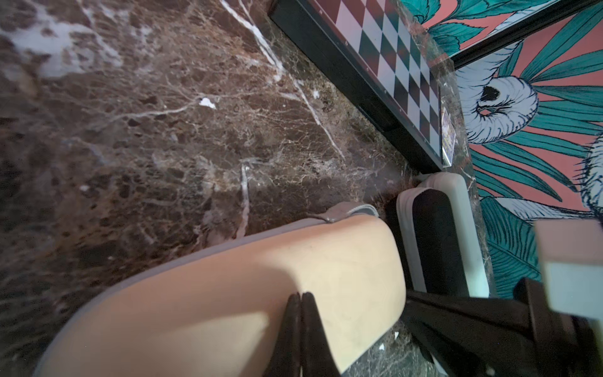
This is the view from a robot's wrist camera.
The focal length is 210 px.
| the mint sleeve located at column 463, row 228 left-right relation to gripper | right |
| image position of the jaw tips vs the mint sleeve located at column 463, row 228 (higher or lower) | lower |
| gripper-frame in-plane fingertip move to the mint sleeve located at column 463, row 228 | right: 0.204 meters, down: 0.074 meters |
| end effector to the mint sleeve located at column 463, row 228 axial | 0.143 meters |
